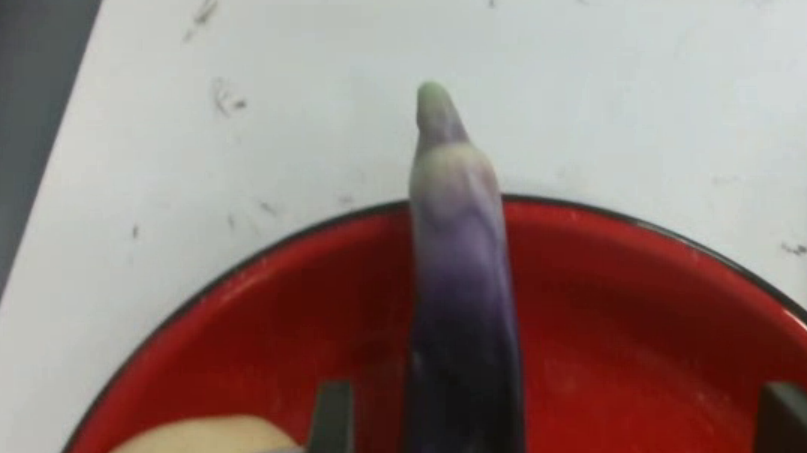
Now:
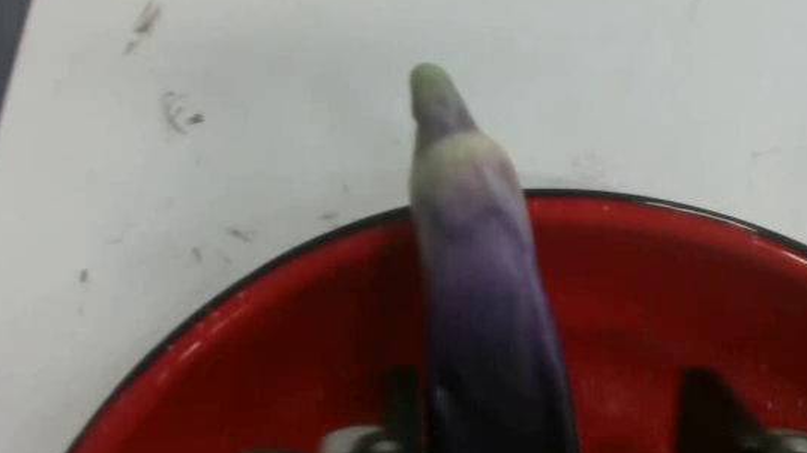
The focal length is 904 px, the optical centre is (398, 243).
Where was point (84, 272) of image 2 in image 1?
[136, 228]
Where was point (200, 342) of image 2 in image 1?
[228, 297]
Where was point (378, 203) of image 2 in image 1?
[389, 192]
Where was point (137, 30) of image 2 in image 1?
[196, 21]
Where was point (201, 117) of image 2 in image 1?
[245, 103]
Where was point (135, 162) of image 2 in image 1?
[185, 138]
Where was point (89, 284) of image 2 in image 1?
[139, 240]
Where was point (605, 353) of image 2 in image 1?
[566, 337]
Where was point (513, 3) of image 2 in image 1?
[524, 27]
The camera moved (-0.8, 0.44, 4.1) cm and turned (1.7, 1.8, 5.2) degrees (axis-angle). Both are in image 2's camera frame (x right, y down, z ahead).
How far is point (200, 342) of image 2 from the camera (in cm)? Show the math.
Same point in image 1: (228, 297)
Lens distortion: small
With the camera's turn undone = (228, 297) rotated by (-1.7, -1.8, -5.2) degrees = (205, 341)
Shift in x = 205 - 200 = 5 px, too small to triangulate
Depth ≈ 20.5 cm
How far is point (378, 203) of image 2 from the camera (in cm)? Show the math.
Same point in image 1: (389, 192)
Lens distortion: small
With the camera's turn undone = (389, 192) rotated by (-1.7, -1.8, -5.2) degrees = (357, 221)
Shift in x = 357 - 378 = -21 px
Pixels from centre = 357 - 398 = -41 px
Depth = (focal length × move right - pixels from centre × move ahead) / shift = (904 × (-0.8) - (-41) × 4.1) / (-21) = (-723.2 - (-168.1)) / (-21) = -555.1 / (-21) = 26.4 cm
